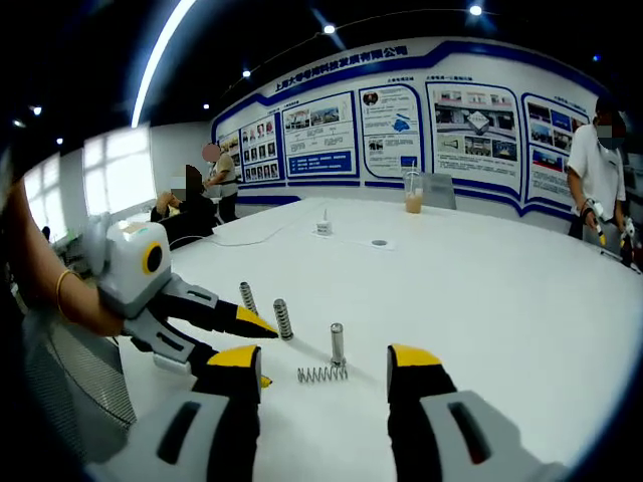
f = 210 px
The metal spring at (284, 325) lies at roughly 9.6 inches from the camera.
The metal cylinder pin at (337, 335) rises 2.3 inches from the work surface.
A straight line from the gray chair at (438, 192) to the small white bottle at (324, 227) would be 55.3 inches long.
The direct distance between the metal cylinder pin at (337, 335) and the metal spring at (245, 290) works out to 5.9 inches.
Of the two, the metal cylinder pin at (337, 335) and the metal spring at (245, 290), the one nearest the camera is the metal cylinder pin.
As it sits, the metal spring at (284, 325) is 2.3 inches tall.
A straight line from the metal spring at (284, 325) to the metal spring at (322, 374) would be 3.0 inches long.
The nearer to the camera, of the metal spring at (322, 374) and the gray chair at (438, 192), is the metal spring.
